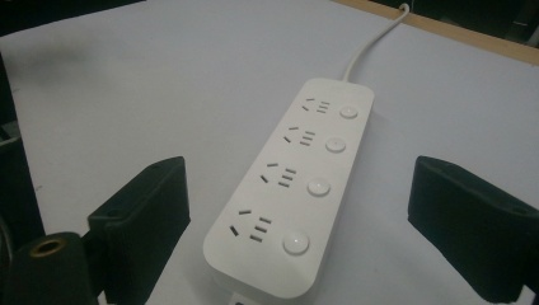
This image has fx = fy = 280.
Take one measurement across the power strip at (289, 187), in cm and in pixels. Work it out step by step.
Real span ≈ 6.5 cm
Endpoints: (247, 173), (340, 204)
Span in the image = sqrt((340 - 247)^2 + (204 - 173)^2) = 98 px
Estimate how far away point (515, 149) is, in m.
0.24
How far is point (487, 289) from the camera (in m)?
0.07
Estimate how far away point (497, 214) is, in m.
0.07
